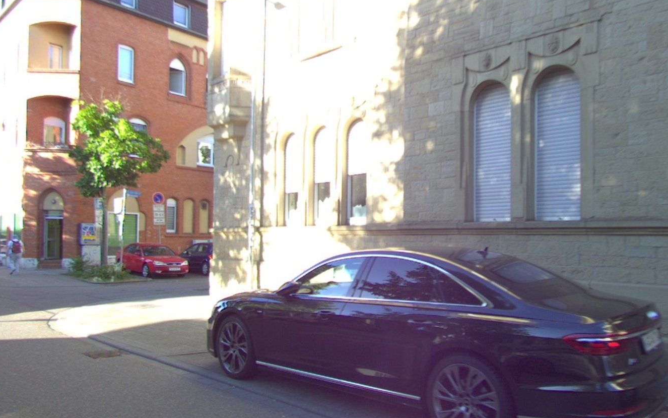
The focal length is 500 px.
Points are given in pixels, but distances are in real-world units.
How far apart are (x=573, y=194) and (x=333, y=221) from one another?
187 inches

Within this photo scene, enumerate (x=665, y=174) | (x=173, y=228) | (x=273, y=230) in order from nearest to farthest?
(x=665, y=174) < (x=273, y=230) < (x=173, y=228)

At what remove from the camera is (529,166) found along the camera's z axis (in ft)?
22.9

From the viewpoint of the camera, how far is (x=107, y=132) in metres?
21.4

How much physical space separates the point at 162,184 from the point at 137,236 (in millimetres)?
3037

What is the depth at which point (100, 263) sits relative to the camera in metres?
21.5

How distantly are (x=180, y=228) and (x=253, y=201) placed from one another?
729 inches

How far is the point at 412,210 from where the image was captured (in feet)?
27.6

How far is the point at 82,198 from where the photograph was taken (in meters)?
21.5

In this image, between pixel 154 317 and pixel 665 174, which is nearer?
pixel 665 174

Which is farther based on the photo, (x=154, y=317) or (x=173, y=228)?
(x=173, y=228)

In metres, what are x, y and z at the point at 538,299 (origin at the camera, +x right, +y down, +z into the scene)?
(1.54, 0.66, 3.66)

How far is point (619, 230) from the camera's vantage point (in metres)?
6.06

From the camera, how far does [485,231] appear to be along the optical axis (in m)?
7.33

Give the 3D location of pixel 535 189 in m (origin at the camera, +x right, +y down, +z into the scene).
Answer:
(2.89, -0.28, 7.05)

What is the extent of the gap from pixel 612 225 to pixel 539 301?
10.8 feet

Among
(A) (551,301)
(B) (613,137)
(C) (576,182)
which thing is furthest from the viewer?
(C) (576,182)

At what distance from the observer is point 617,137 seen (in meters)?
6.17

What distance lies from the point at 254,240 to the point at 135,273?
1289 cm

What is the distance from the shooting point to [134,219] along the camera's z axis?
1076 inches

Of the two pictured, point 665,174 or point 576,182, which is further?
point 576,182

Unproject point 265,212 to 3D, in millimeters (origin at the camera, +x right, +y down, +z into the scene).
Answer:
(-1563, 74, 11767)

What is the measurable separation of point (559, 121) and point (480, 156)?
1274mm
